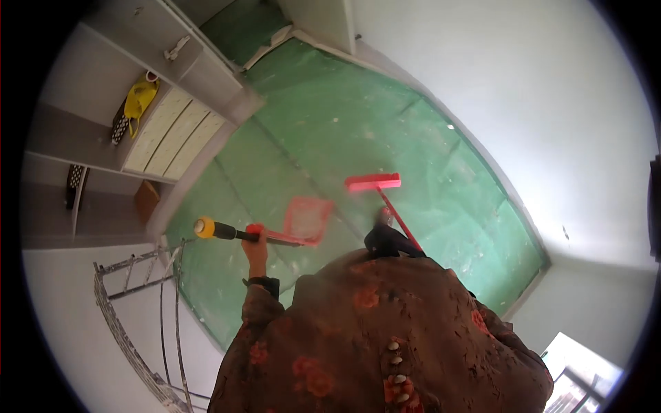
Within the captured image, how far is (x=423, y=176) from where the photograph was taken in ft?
4.30

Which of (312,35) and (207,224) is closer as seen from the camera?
(207,224)

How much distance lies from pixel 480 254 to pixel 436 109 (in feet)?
3.55

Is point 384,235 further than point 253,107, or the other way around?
point 253,107

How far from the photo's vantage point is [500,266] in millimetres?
1187

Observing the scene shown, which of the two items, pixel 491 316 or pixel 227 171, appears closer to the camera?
pixel 491 316

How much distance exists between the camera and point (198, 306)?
1502mm

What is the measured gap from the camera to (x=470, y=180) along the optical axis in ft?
4.19

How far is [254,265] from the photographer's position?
500mm

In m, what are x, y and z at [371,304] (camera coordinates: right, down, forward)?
(0.035, 0.111, 0.228)

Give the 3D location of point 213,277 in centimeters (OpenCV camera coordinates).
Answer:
(-107.1, 56.6, 147.3)

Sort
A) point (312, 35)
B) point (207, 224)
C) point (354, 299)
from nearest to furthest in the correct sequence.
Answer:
point (354, 299)
point (207, 224)
point (312, 35)

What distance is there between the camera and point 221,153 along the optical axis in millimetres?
1492

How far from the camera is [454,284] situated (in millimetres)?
241

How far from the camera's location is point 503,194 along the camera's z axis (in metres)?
1.20

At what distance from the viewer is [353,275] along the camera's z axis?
1.008 ft

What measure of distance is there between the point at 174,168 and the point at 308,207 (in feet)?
5.57

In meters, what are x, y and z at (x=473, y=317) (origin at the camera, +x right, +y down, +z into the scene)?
(0.167, 0.135, 0.203)

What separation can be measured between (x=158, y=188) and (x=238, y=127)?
105.8 centimetres

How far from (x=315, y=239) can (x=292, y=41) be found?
1775mm

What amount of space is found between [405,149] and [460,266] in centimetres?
89.5

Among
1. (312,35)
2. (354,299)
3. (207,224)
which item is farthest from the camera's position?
(312,35)

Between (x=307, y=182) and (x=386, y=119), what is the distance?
0.70 m
